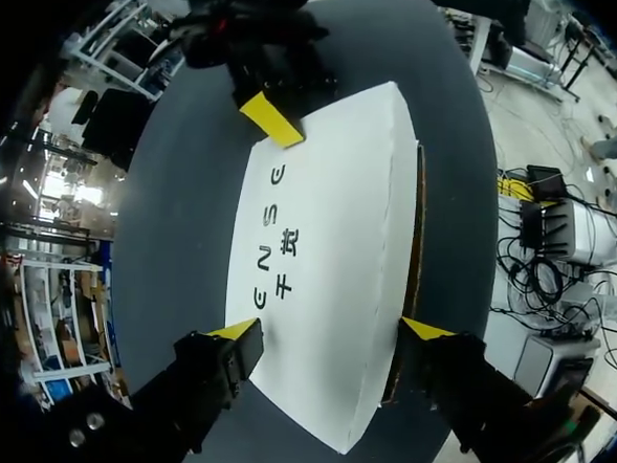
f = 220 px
(1) Would you say the box at (330, 217) is behind the spot at (244, 225), depth-wise, from the camera's view? Answer yes or no.
Solution: no
(2) The spot at (362, 72) or the spot at (483, 317): which one is farther away from the camera?
Solution: spot at (362, 72)
(3) Let me know the depth of the spot at (248, 175). (in inches) Just the number.
Solution: 7.0
(4) Which is nearest the camera out of the spot at (204, 388) and the spot at (337, 75)?
Solution: spot at (204, 388)
(5) Report the depth value at the spot at (155, 244). (in inches) Just the number.
Solution: 11.9
(6) Work out how far the spot at (248, 175) is from the spot at (244, 225). (in inches) Just the number.
Solution: 1.8
